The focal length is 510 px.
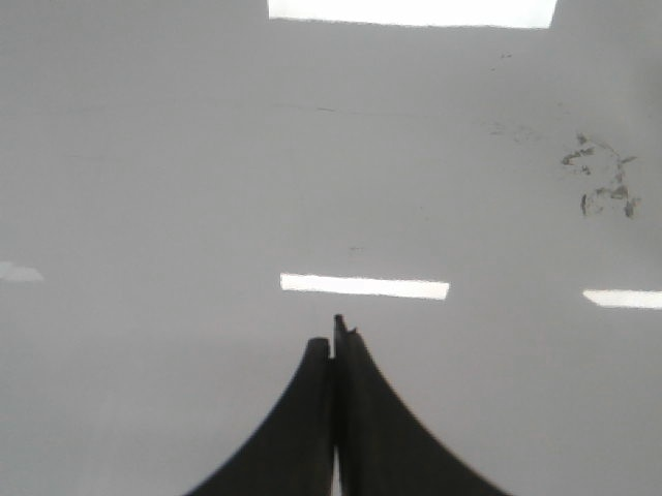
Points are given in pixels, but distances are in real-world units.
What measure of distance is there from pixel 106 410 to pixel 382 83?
0.941 feet

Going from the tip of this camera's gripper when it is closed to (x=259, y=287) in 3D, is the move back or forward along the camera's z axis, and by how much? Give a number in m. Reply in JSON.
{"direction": "forward", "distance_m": 0.223}

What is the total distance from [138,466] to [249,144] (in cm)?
22.1

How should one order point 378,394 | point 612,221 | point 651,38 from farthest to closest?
point 651,38 → point 612,221 → point 378,394

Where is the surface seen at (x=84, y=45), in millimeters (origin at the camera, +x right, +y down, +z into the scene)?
(-173, -135, 365)

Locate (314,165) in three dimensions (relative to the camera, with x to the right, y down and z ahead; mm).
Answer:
(-9, -49, 352)

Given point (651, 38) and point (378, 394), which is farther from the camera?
point (651, 38)

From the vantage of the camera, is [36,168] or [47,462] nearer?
[47,462]

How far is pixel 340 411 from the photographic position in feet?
0.29

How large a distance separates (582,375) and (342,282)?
166mm

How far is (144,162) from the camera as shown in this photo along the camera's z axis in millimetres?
352

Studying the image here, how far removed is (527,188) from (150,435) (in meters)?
0.30

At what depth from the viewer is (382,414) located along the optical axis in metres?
0.08

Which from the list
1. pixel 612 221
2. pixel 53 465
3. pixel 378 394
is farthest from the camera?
pixel 612 221

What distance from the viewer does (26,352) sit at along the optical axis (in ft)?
1.09

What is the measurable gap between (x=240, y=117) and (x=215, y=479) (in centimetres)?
31.8

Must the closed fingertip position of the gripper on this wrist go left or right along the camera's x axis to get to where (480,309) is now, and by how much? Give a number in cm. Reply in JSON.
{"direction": "right", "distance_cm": 9.8}

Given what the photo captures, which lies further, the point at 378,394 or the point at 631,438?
the point at 631,438

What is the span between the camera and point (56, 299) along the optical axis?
1.107 feet

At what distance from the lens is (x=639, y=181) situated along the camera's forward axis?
354mm

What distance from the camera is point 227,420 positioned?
0.33 metres

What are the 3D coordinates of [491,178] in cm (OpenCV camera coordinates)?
(11.3, -4.0, 35.3)

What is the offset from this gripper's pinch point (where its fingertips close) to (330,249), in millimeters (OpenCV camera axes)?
(-1, -23, 227)

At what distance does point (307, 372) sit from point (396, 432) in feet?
0.08

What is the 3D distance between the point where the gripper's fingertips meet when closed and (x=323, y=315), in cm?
22.1

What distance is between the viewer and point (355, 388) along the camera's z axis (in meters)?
0.09

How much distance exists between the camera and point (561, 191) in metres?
0.35
